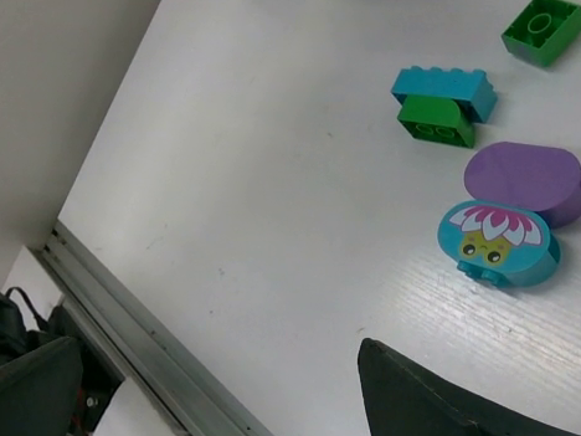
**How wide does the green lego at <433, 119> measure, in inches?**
around 1.2 inches

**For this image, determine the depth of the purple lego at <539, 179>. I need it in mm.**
around 272 millimeters

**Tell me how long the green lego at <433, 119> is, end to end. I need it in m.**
around 0.049 meters

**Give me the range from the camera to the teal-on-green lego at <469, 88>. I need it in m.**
around 0.315 meters

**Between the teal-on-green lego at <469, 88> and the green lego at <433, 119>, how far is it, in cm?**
around 2.8 centimeters

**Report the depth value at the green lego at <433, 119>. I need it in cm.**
around 32.7 centimeters

